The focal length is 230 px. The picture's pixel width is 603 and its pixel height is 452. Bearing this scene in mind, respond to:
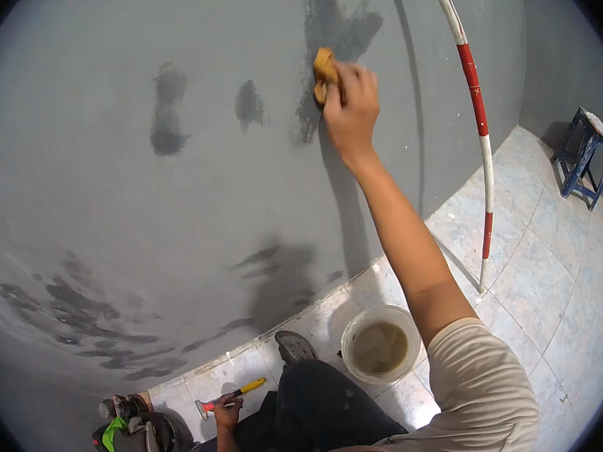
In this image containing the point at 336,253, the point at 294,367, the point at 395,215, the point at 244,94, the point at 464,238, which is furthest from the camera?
the point at 464,238

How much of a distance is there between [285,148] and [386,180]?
167 millimetres

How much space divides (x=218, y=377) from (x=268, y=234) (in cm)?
67.5

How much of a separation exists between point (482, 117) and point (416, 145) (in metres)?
0.237

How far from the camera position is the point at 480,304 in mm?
579

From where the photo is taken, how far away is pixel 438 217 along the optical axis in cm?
82.4

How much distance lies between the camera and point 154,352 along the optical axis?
0.559m

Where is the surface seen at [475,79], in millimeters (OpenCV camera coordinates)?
(295, -242, 243)

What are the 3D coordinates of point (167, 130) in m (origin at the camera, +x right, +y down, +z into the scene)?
(-0.175, -0.126, 0.248)

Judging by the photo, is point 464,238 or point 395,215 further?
point 464,238

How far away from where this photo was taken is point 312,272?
646mm

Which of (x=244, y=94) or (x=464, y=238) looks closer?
(x=244, y=94)

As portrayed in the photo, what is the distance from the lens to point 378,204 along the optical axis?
33.1 cm

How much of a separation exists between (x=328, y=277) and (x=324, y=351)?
25.3 cm

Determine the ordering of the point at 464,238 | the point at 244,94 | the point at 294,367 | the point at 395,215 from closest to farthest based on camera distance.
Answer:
the point at 244,94 < the point at 395,215 < the point at 294,367 < the point at 464,238

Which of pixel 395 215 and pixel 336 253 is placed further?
pixel 336 253

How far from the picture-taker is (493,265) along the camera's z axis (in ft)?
2.071

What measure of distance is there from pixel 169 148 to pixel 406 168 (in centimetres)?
54.6

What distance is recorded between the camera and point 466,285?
0.643 meters

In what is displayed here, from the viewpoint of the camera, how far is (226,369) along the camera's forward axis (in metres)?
0.732

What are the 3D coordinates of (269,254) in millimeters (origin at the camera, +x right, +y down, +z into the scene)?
(-71, 63, 509)

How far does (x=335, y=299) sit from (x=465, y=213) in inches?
25.28

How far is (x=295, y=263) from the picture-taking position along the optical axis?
1.901 ft
